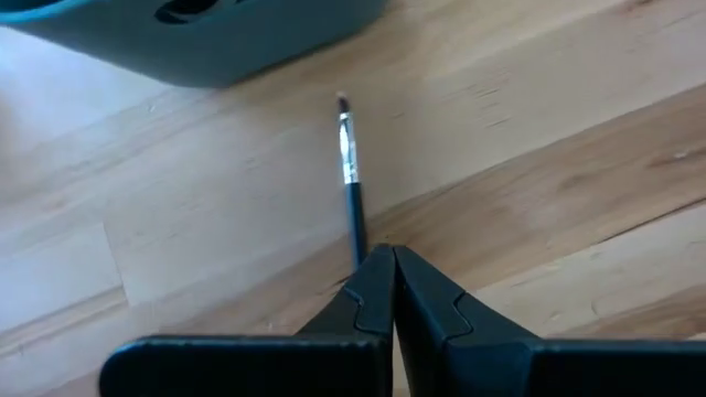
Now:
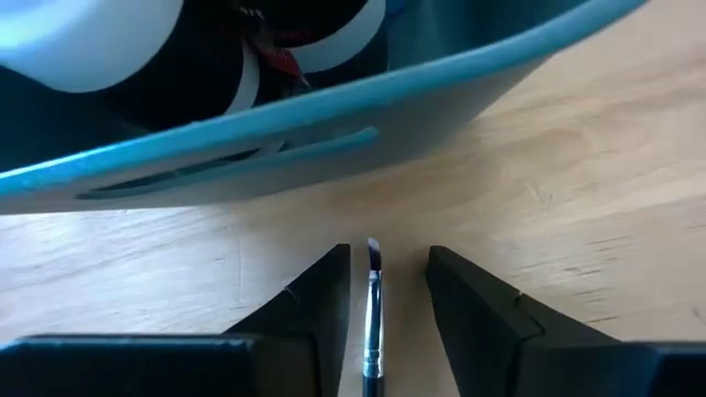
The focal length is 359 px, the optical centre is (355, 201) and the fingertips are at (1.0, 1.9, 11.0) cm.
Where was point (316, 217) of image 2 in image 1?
[291, 91]
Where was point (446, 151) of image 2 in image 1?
[382, 27]
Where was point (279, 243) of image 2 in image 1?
[267, 119]
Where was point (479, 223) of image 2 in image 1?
[412, 71]
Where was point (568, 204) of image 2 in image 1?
[476, 45]
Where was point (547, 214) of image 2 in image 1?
[461, 56]
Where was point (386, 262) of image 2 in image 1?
[352, 107]
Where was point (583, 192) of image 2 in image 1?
[486, 35]
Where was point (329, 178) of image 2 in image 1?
[300, 51]
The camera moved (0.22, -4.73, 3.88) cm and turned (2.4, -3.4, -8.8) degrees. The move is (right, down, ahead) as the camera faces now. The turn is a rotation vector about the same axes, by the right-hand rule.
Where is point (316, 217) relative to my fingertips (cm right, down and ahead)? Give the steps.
In image 1: (291, 91)
Lens distortion: small
Corrected for the turn = (291, 91) rotated by (-2.4, 3.4, 8.8) degrees = (329, 101)
Parallax in y = 101 - 217 = -116 px
Pixels from centre = 101 - 201 = -100 px
Depth = (focal length × move down - pixels from centre × move ahead) / parallax = (359 × (-4.73) - (-100) × 3.88) / (-116) = (-1698.07 - (-388)) / (-116) = -1310.07 / (-116) = 11.3 cm
Right of the camera = (x - centre x) × depth / focal length = (316 - 355) × 11.3 / 359 = -1.2 cm
Down from the camera = (y - centre y) × depth / focal length = (217 - 201) × 11.3 / 359 = 0.5 cm
Offset = (right, down, depth) - fingertips = (-1.2, 0.5, 11.3) - (1.0, 1.9, 11.0) = (-2.2, -1.4, 0.3) cm
Between the fingers? maybe
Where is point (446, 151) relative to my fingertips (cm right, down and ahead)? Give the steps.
In image 1: (382, 27)
Lens distortion: small
Corrected for the turn = (382, 27) rotated by (-2.4, 3.4, 8.8) degrees = (428, 51)
Parallax in y = 51 - 151 = -100 px
Pixels from centre = 51 - 201 = -150 px
Depth = (focal length × move down - pixels from centre × move ahead) / parallax = (359 × (-4.73) - (-150) × 3.88) / (-100) = (-1698.07 - (-582)) / (-100) = -1116.07 / (-100) = 11.2 cm
Right of the camera = (x - centre x) × depth / focal length = (446 - 355) × 11.2 / 359 = 2.8 cm
Down from the camera = (y - centre y) × depth / focal length = (151 - 201) × 11.2 / 359 = -1.6 cm
Offset = (right, down, depth) - fingertips = (2.8, -1.6, 11.2) - (1.0, 1.9, 11.0) = (1.8, -3.5, 0.2) cm
Between the fingers? no
